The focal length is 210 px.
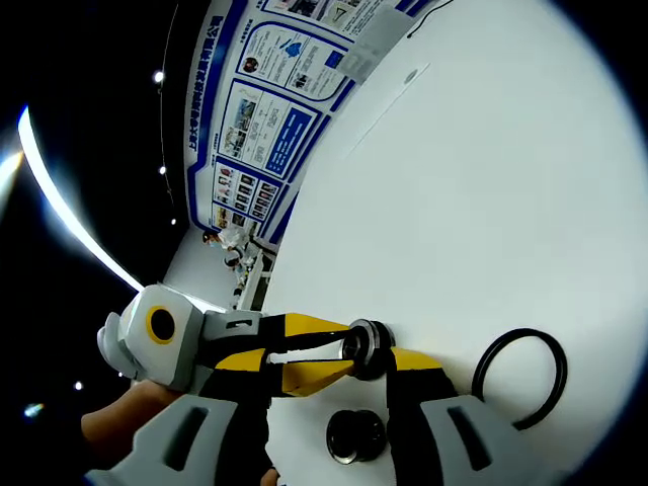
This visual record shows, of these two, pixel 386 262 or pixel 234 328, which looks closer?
pixel 234 328

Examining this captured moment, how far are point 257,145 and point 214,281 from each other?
9.045 feet

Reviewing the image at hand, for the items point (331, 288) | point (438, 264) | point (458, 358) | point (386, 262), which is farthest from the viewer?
point (331, 288)

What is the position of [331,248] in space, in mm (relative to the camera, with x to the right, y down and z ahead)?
(5, -4, 309)

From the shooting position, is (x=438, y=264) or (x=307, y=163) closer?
(x=438, y=264)

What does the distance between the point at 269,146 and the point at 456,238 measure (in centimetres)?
264.1

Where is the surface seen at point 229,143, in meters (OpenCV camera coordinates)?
(-1.262, -1.378, 2.280)

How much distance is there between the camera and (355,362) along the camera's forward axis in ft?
0.417

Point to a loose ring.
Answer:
(520, 378)

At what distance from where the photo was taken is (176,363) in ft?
0.335

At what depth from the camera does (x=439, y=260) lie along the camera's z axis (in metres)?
0.123

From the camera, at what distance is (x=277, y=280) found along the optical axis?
605mm

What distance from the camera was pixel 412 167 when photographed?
7.47 inches

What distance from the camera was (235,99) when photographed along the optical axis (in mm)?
1747

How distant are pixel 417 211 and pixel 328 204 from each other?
0.902ft

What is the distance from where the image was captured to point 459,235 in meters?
0.115

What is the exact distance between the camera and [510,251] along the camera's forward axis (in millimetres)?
78

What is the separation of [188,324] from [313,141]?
2455mm
